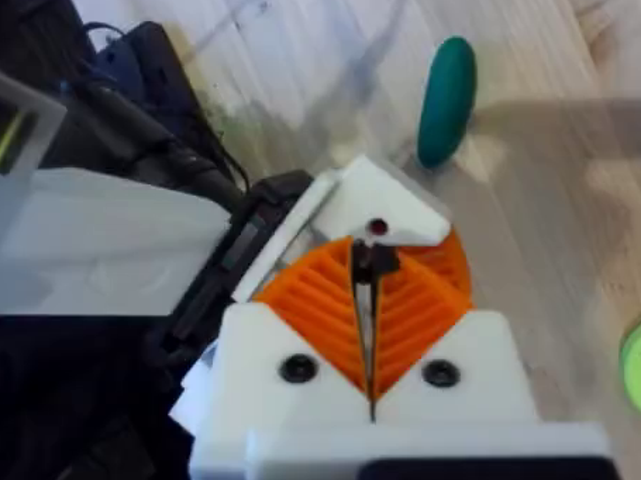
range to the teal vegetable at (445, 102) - 34.4 cm.
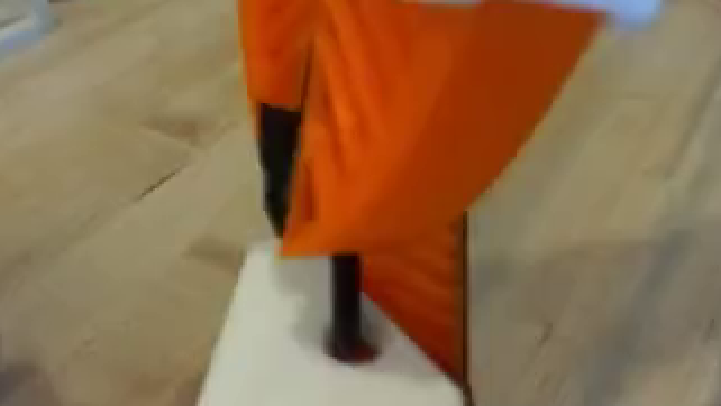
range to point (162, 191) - 43.1 cm.
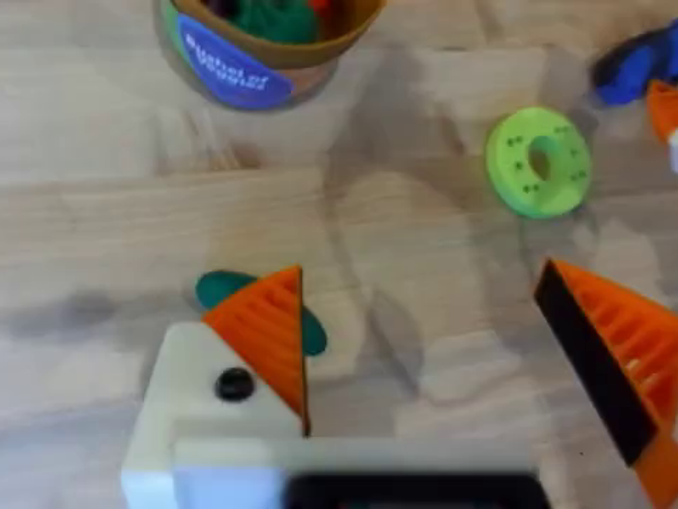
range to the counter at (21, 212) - 29.5 cm.
